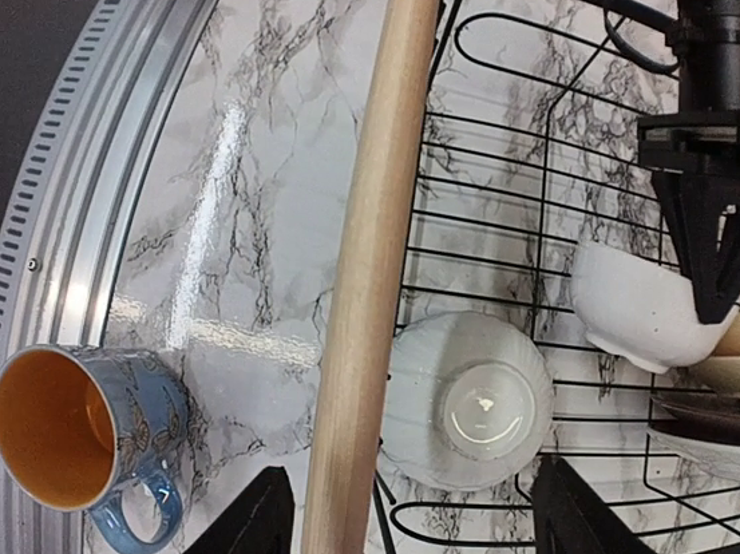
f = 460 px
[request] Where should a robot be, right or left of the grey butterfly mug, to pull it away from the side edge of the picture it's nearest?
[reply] right
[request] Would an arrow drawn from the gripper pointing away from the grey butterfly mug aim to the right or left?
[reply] right
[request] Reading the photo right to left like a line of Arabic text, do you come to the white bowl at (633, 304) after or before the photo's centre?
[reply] before
